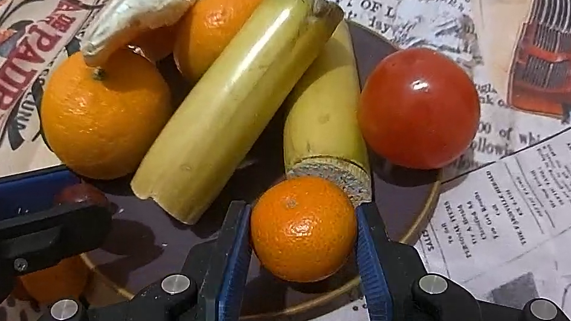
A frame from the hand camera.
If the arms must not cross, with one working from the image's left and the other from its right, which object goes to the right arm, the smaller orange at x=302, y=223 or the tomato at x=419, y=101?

the tomato

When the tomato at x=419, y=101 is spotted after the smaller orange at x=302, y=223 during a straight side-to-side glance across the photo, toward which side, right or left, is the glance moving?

right

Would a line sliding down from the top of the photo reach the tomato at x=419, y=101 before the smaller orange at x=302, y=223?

yes

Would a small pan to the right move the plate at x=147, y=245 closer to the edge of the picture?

yes

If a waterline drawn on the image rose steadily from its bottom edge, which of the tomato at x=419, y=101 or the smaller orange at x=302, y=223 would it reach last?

the tomato

